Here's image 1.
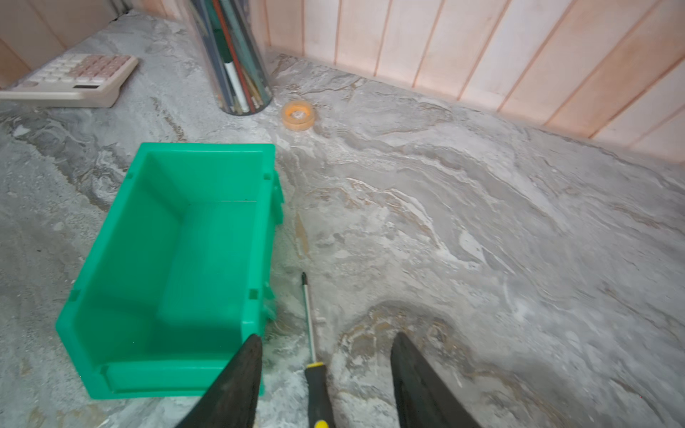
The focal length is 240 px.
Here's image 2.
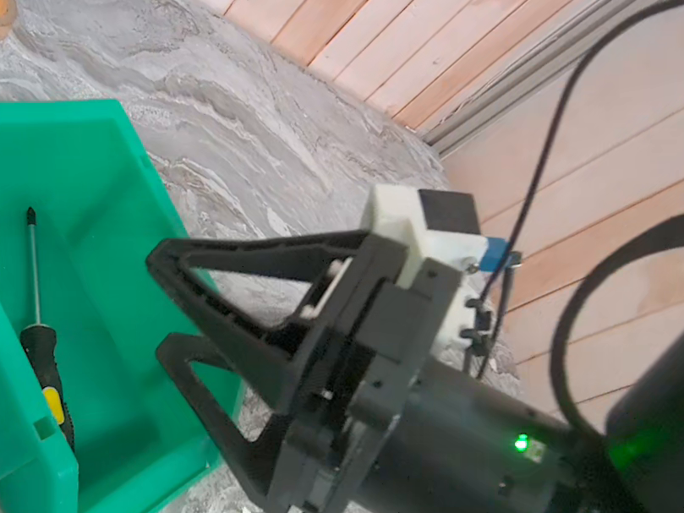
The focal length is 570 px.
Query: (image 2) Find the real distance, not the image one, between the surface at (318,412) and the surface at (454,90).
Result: 76.0 cm.
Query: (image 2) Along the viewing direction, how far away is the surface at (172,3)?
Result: 51.9 cm.
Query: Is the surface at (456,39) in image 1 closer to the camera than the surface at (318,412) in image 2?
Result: No.
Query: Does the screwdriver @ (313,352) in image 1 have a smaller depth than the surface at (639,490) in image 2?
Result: No.
